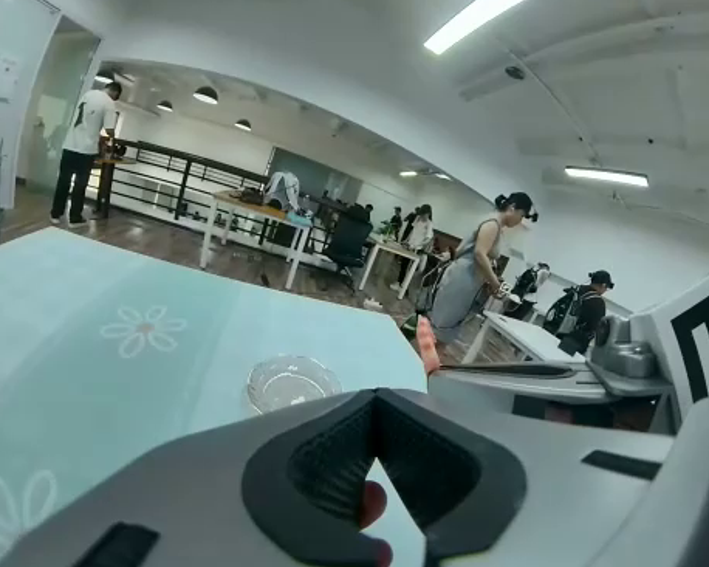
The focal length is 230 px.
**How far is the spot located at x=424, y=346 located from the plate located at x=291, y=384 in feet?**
0.9 ft

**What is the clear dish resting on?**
The clear dish is on the pale blue-green tabletop.

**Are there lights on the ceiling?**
Yes, there are lights on the ceiling.

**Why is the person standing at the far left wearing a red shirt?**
The shirt is white, not red.

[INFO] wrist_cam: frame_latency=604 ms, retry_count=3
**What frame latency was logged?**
The logged frame latency was 604 ms.

